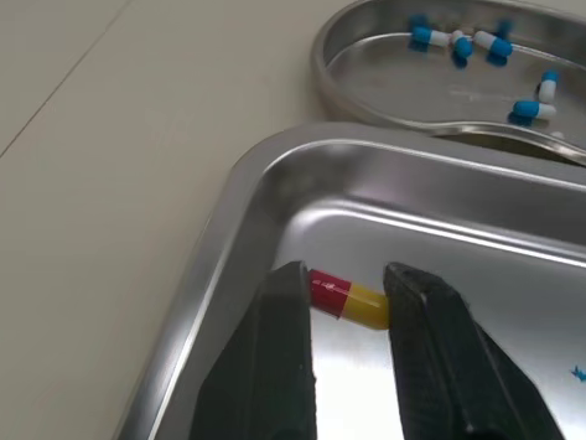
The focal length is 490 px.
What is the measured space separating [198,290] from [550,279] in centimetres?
13.7

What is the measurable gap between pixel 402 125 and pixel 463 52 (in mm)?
94

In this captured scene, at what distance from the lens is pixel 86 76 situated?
0.262m

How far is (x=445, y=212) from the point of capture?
20.4 centimetres

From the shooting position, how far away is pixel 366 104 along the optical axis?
0.680ft

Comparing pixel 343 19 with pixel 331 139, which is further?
pixel 343 19

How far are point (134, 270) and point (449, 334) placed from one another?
149 millimetres

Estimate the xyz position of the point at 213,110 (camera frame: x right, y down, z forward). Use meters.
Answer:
(-0.039, -0.055, 0.246)

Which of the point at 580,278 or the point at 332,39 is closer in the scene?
the point at 580,278

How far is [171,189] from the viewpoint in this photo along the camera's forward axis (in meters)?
0.217

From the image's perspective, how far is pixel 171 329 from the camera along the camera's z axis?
0.471 feet

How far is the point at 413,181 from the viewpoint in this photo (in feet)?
0.651

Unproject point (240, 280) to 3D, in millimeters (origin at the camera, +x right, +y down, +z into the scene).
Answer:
(-17, 21, 168)

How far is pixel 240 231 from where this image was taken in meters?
0.168

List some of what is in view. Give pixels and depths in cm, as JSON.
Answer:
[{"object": "red-yellow capsule", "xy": [348, 299], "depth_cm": 17.2}]

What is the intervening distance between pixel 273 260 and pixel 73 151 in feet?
0.368

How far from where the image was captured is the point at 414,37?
0.270m

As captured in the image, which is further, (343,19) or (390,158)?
(343,19)
